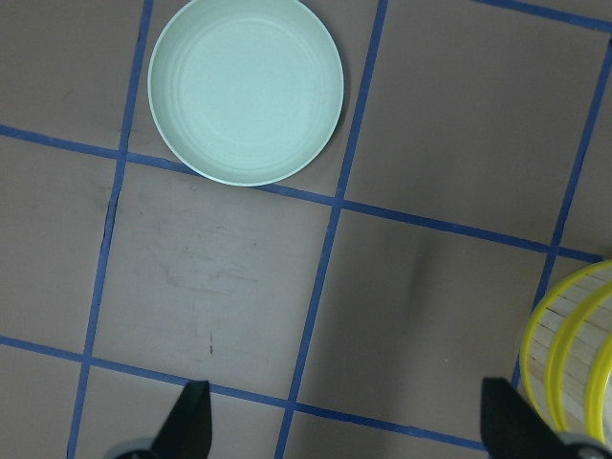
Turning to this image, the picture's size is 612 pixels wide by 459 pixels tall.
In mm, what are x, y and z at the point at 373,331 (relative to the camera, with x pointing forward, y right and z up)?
(501, 72, -116)

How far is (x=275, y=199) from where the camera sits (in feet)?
1.602

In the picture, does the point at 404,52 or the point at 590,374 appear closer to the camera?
the point at 590,374

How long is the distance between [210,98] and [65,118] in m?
0.163

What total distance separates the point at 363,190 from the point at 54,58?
0.366m

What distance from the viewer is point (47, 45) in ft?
1.563

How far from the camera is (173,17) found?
448mm

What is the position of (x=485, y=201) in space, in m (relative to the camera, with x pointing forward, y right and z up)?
(0.483, 0.191, 0.030)

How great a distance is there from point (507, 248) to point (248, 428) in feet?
1.184

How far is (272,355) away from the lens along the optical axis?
50.7 cm

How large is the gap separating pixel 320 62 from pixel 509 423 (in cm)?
41.0

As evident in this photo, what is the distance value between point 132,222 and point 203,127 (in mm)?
133

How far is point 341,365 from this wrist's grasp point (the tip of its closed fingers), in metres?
0.360

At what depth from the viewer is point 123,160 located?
0.488m

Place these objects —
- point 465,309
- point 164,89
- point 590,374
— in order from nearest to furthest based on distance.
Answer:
point 590,374 → point 164,89 → point 465,309

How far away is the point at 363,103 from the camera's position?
47.5 cm

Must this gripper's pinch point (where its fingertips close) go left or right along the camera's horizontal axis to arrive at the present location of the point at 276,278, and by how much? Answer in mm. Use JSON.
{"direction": "left", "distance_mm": 49}

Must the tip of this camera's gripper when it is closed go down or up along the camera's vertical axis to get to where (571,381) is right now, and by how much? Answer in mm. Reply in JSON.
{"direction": "down", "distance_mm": 81}

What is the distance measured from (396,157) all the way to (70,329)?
1.374 feet

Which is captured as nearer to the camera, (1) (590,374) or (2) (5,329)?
(1) (590,374)

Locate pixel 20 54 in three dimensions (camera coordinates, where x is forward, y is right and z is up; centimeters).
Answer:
(47.8, -31.5, 18.9)

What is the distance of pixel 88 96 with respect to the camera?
48.1cm

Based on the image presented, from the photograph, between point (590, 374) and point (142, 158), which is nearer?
point (590, 374)

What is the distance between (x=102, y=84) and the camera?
47.9 centimetres

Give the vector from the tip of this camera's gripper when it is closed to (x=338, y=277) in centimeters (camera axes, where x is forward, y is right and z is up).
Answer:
(33.5, 1.9, 0.3)

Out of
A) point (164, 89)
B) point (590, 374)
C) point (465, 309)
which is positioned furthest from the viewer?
point (465, 309)

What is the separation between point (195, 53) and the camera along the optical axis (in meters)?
0.467
